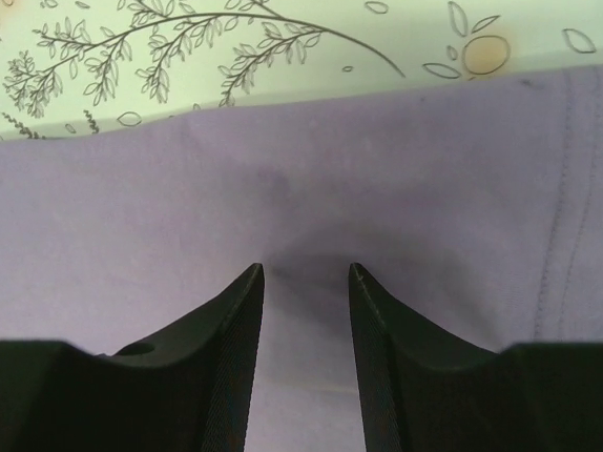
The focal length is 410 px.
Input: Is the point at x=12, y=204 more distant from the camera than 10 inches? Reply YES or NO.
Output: NO
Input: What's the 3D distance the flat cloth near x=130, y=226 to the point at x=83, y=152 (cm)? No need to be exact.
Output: 4 centimeters
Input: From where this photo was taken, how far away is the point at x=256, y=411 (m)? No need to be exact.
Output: 0.19 meters
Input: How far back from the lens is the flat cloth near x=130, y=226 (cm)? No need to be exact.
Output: 18 centimeters
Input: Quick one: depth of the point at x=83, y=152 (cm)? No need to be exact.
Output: 17 centimeters
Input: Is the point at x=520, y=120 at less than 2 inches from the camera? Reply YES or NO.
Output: NO
